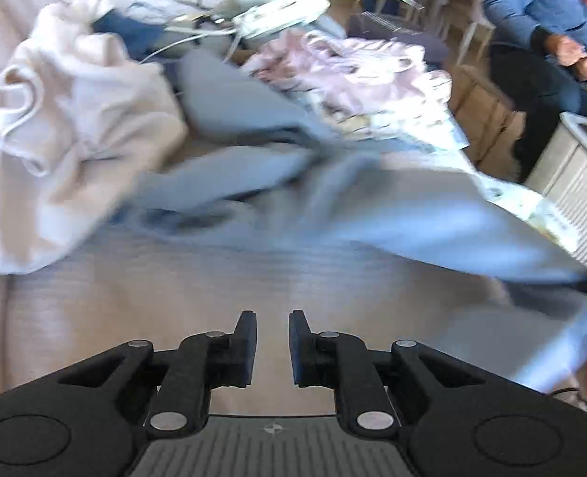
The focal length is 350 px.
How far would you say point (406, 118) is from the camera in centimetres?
41.0

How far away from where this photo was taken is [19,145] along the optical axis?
213 mm

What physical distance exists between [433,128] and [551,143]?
532mm

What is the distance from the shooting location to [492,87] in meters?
1.049

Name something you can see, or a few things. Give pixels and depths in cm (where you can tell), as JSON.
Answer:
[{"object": "blue jacket", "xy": [551, 16]}, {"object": "cream garment", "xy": [85, 119], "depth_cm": 25.4}, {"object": "quilted white sofa seat", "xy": [188, 298], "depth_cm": 26.6}, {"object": "light blue garment", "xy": [424, 213]}]

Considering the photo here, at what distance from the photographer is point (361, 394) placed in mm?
70

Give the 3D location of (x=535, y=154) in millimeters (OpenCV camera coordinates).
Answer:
(795, -270, 929)

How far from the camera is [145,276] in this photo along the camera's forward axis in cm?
27.0

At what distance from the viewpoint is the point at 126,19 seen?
41.2cm

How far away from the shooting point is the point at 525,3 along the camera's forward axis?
0.748 m

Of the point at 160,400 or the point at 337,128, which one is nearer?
the point at 160,400

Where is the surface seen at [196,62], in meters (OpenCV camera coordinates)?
(-0.124, -0.233, 0.410)

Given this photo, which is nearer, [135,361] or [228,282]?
[135,361]

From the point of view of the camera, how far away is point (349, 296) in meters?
0.295

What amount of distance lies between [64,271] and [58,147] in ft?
0.354

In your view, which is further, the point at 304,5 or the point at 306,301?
the point at 304,5

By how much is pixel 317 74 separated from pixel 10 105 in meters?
0.329

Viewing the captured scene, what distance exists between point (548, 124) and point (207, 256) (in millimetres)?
1061
